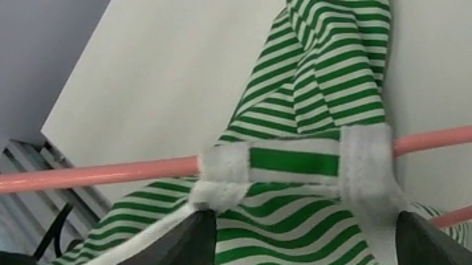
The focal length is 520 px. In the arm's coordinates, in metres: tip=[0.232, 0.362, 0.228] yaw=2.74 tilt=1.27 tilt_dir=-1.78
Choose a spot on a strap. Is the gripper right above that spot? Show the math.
Strap: at (293, 162)
Where the gripper would land: (331, 234)
Gap right in the picture ≈ 0.010 m (measured parallel to the ground, though from here the point appears left of the landing spot)
Gap up in the picture ≈ 0.012 m
Picture right, in the arm's axes = (cos(yaw), sin(yaw)) = (cos(2.74), sin(2.74)) = (-0.920, 0.391)
Picture up, in the arm's axes = (-sin(yaw), cos(yaw)) = (-0.391, -0.920)
Move = gap right × picture right + gap up × picture up = 0.010 × (-0.920, 0.391) + 0.012 × (-0.391, -0.920) = (-0.014, -0.007) m
Goal = tip + move = (0.232, 0.362) + (-0.014, -0.007) = (0.218, 0.355) m
Length of the move = √((-0.014)² + (-0.007)²) = 0.016 m
Lined up (within 0.02 m)? 0.016 < 0.02, so yes
